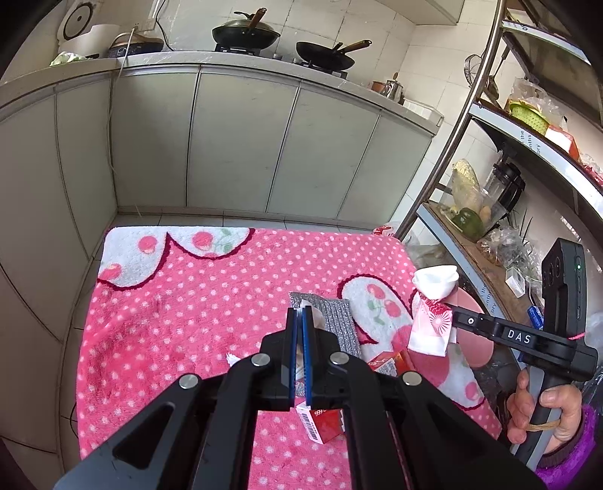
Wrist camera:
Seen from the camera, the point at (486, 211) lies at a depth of 54.1 cm.
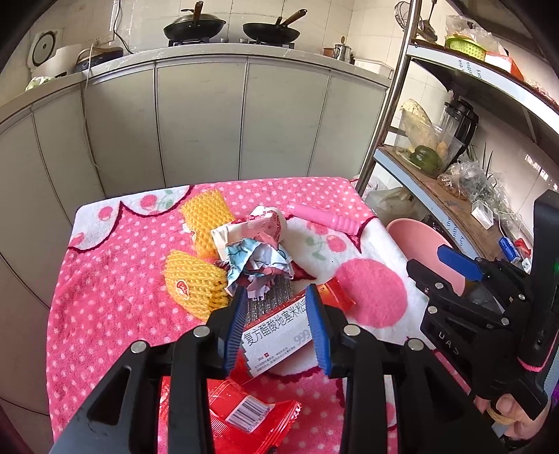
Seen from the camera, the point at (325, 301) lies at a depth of 20.7 cm.
